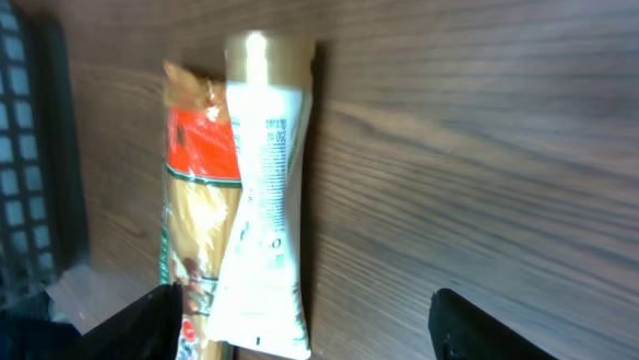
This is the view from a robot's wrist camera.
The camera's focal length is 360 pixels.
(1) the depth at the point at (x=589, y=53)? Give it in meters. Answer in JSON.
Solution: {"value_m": 0.136}
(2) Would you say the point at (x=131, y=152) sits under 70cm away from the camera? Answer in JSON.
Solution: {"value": true}
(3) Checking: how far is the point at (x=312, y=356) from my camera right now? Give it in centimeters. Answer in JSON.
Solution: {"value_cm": 25.1}
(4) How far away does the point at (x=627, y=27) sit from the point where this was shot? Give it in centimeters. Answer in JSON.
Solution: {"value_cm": 12.9}
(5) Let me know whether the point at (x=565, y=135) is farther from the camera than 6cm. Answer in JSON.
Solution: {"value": true}
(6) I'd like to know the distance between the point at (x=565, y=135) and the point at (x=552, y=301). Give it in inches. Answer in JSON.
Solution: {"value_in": 2.8}
